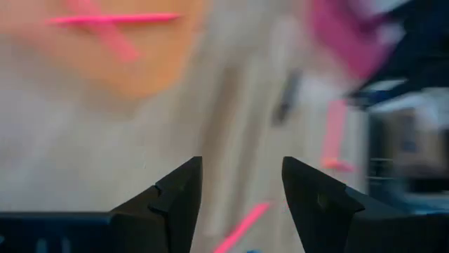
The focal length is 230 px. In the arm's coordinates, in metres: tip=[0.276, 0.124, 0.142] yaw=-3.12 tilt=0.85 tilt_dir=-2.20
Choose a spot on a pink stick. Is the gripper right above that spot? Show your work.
Pink stick: pixel (261, 208)
Spot straight below the gripper: (149, 184)
Error right in the image ~ 0.159 m
Error up in the image ~ -0.029 m
Image right, in the arm's axes = (cos(yaw), sin(yaw)) = (cos(-3.12), sin(-3.12)) = (-1.000, -0.022)
Image up, in the arm's axes = (-sin(yaw), cos(yaw)) = (0.022, -1.000)
Move = error right * image right + error up * image up = 0.159 * (-1.000, -0.022) + (-0.029) * (0.022, -1.000) = (-0.160, 0.026) m
New position = tip + move = (0.276, 0.124) + (-0.160, 0.026) = (0.116, 0.150) m
Distance to move = sqrt((-0.160)**2 + 0.026**2) = 0.162 m
Lined up (within 0.02 m)? 0.162 >= 0.02, so no
